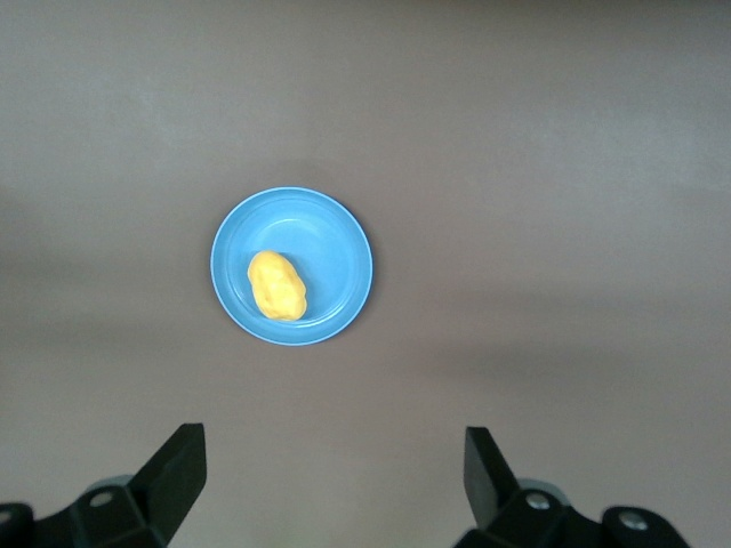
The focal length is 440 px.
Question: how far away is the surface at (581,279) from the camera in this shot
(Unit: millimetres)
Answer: 567 millimetres.

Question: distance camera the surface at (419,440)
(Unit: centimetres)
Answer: 60.4 centimetres.

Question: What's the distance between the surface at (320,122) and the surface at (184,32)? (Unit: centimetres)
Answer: 18.9 centimetres.

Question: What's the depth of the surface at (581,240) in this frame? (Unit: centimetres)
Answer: 55.9 centimetres.

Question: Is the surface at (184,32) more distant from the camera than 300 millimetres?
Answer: Yes.

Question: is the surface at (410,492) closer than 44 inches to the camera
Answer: Yes.

